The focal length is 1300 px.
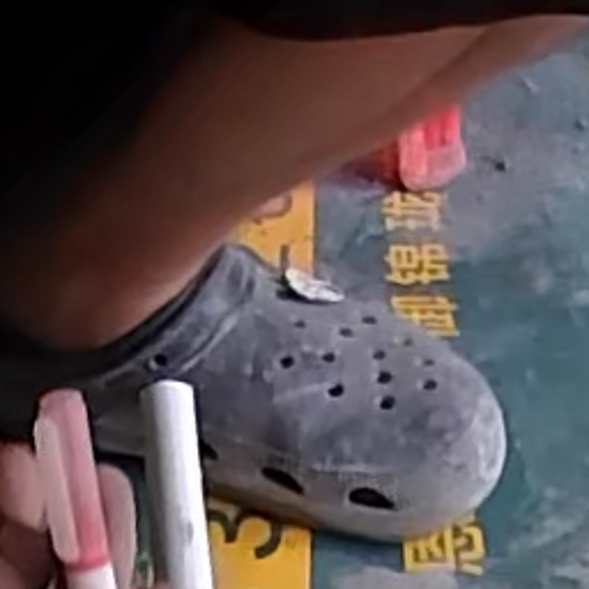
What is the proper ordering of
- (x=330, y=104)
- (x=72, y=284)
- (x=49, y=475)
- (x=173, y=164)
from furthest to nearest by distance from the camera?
(x=72, y=284) → (x=173, y=164) → (x=330, y=104) → (x=49, y=475)

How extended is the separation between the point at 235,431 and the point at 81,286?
0.09 metres

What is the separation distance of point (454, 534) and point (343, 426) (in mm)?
66

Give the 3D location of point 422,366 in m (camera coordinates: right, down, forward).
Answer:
(0.054, 0.031, 0.551)

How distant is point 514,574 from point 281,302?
15.0cm

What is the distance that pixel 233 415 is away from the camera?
53.2 cm

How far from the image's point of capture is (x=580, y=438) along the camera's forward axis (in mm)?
578

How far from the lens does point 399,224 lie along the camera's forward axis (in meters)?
0.71

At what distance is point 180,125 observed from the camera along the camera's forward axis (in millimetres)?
390

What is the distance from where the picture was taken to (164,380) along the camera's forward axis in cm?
52.5

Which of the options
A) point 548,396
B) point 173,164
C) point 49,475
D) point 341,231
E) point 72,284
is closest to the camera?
point 49,475

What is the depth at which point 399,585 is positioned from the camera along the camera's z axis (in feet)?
1.72

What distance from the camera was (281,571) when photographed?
1.737 ft

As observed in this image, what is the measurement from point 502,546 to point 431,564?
3.1 cm

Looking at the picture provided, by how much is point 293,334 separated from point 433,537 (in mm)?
103

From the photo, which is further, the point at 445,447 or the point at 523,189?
the point at 523,189

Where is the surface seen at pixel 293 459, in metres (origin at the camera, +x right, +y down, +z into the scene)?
(0.000, 0.067, 0.530)

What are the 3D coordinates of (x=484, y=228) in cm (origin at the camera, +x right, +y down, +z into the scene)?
(10.2, -3.5, 69.5)

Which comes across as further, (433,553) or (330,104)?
(433,553)

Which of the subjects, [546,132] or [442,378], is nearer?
[442,378]

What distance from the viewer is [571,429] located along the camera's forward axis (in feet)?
1.91

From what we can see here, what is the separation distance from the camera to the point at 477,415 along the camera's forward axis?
529 mm

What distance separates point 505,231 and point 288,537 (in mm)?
234
